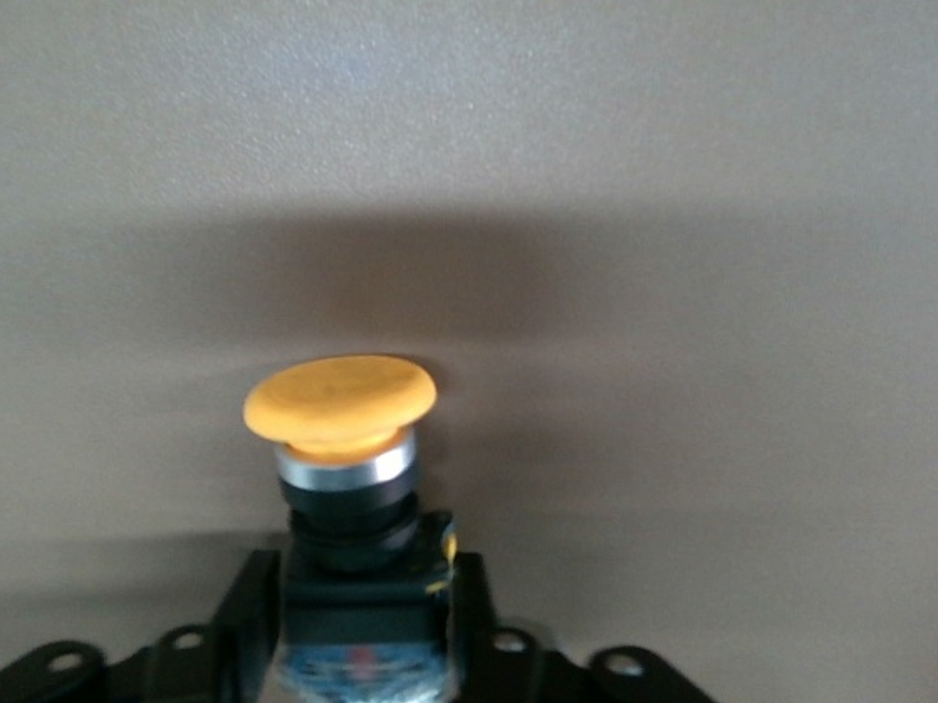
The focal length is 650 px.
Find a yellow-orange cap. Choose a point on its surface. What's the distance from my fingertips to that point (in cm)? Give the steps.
Where the fingertips would meet: pixel (369, 591), depth ≈ 16.4 cm
Yellow-orange cap: pixel (338, 410), depth ≈ 12.2 cm
Ahead = object depth − fingertip depth = 12.2 − 16.4 = -4.2 cm
Right of the fingertips ≈ -0.3 cm
Down from the fingertips ≈ -4.9 cm
Straight-line distance = √(ahead² + right² + down²) = √((-4.2)² + (-0.3)² + (-4.9)²) = 6.5 cm
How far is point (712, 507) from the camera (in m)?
0.16
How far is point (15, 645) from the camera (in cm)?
16.8
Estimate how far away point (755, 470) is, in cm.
15.5
